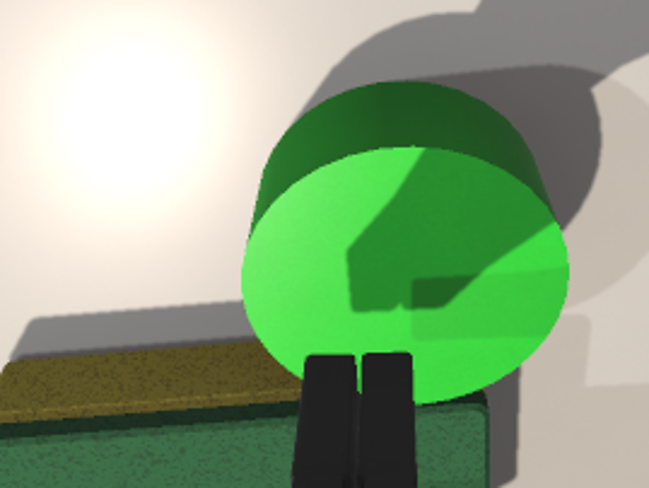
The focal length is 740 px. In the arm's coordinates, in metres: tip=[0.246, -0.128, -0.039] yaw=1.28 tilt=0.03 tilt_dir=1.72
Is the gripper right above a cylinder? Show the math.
Cylinder: pixel (406, 237)
Where the gripper would land: (361, 314)
Offset right in the picture ≈ 0.007 m
Offset up in the picture ≈ 0.015 m
Picture right, in the arm's axes = (cos(yaw), sin(yaw)) = (cos(1.28), sin(1.28)) = (0.287, 0.958)
Picture up, in the arm's axes = (-sin(yaw), cos(yaw)) = (-0.958, 0.287)
Move = offset right × picture right + offset up × picture up = 0.007 × (0.287, 0.958) + 0.015 × (-0.958, 0.287) = (-0.012, 0.011) m
Target = tip + move = (0.246, -0.128) + (-0.012, 0.011) = (0.234, -0.117) m
Distance to move = √((-0.012)² + 0.011²) = 0.016 m
Lined up (within 0.02 m)? 0.016 < 0.02, so yes
